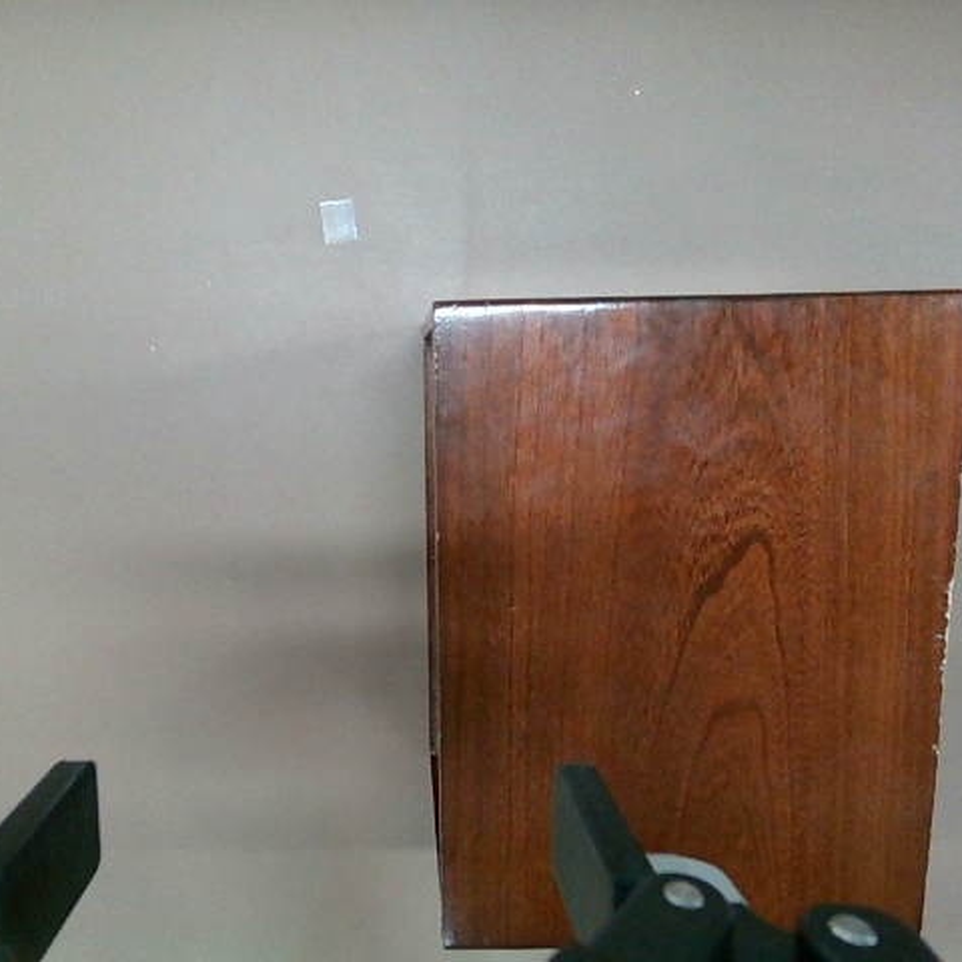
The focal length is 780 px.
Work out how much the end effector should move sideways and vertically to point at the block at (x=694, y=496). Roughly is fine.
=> 16 cm right, 4 cm up.
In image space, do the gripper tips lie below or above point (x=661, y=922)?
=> Above.
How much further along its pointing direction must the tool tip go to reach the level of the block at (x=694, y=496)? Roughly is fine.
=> 22 cm.
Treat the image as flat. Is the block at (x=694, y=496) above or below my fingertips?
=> Above.
